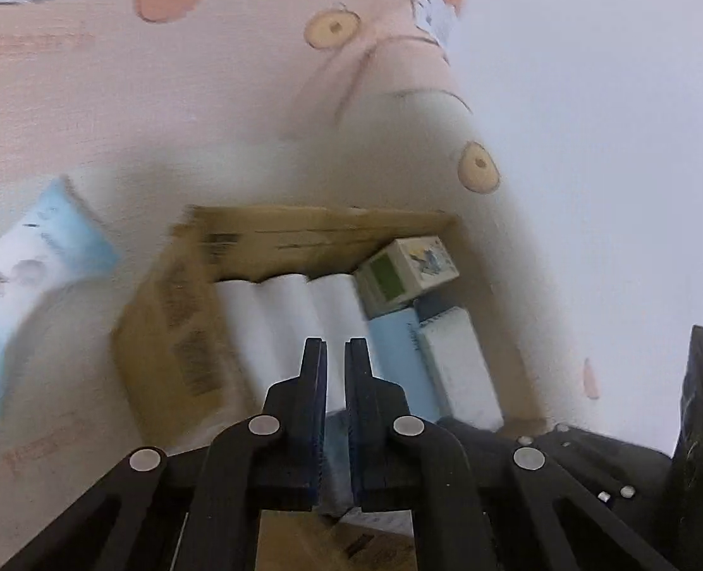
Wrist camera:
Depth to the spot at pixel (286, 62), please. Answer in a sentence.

The spot at pixel (286, 62) appears at a camera distance of 41.1 cm.

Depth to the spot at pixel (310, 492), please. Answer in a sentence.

The spot at pixel (310, 492) appears at a camera distance of 7.3 cm.

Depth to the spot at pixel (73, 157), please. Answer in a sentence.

The spot at pixel (73, 157) appears at a camera distance of 29.0 cm.

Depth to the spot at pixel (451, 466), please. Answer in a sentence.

The spot at pixel (451, 466) appears at a camera distance of 6.9 cm.

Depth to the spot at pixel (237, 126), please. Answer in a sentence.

The spot at pixel (237, 126) appears at a camera distance of 43.3 cm.

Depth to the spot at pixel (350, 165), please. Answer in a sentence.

The spot at pixel (350, 165) appears at a camera distance of 45.4 cm.

